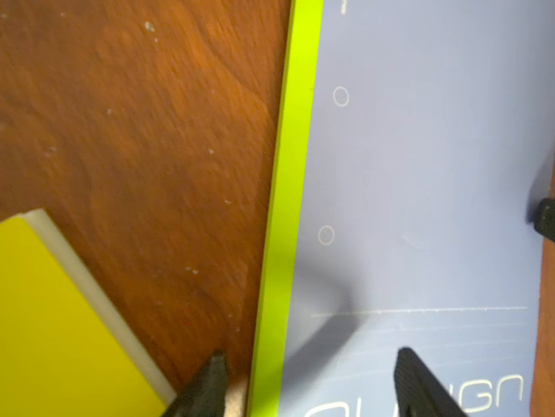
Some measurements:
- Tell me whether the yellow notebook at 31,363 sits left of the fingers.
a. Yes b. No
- a.
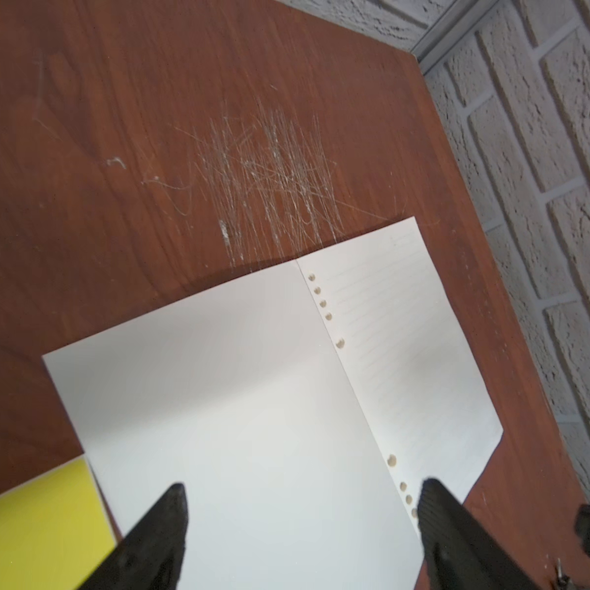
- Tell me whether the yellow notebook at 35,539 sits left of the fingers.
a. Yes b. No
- a.
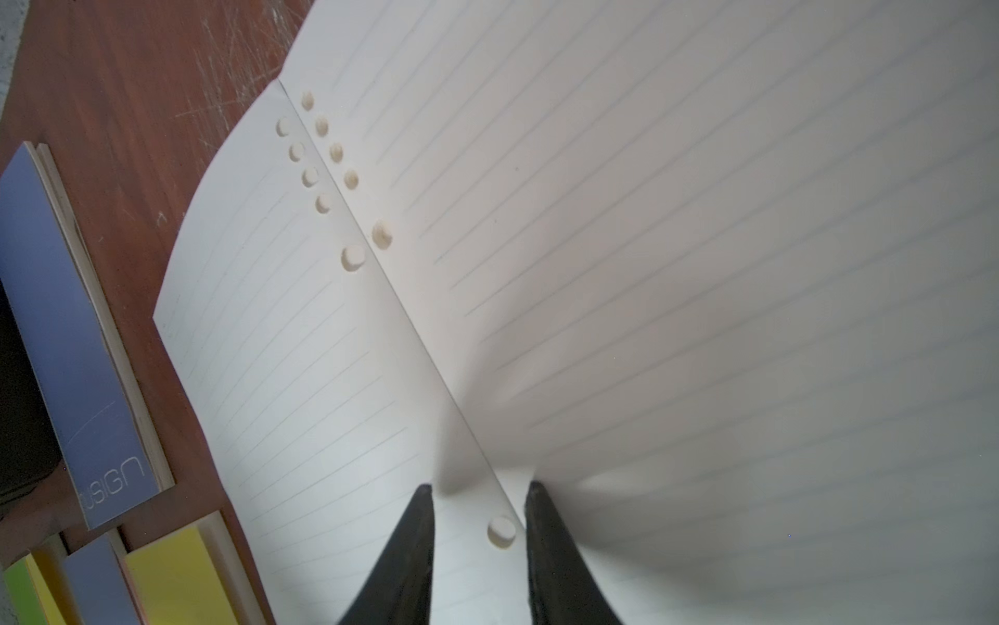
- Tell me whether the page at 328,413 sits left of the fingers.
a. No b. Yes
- b.
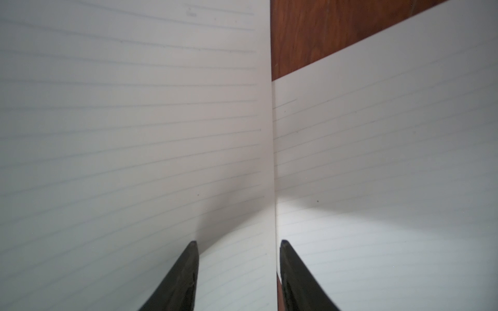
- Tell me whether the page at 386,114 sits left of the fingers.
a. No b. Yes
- a.
